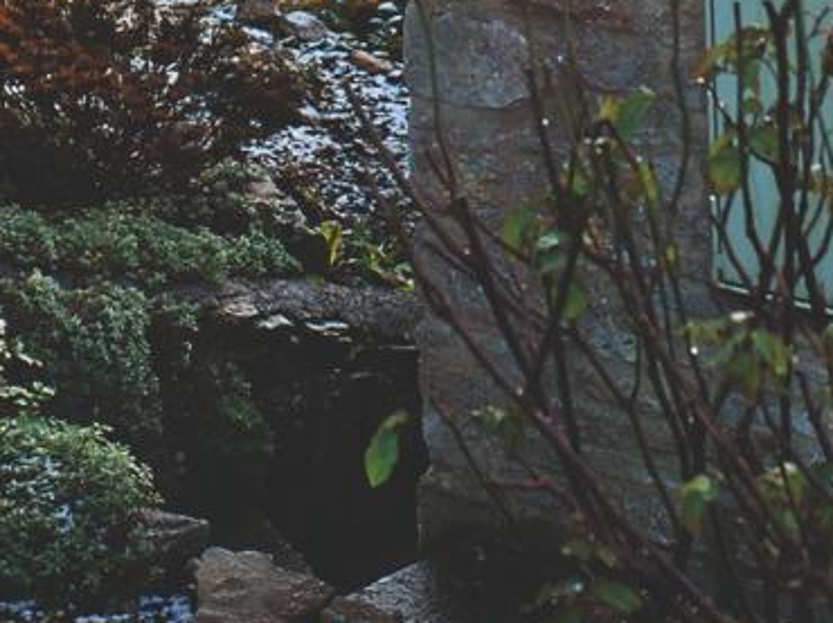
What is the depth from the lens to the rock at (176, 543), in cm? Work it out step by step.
Edge pixels: (170, 511), (170, 586)
Physical span parallel to the image plane ≈ 21.4 cm
Span in pixels = 586 − 511 = 75 px
Focal length ≈ 2720 px
Depth = focal length × physical span / span in pixels = 2720 × 21.4 / 75 = 776.1 cm
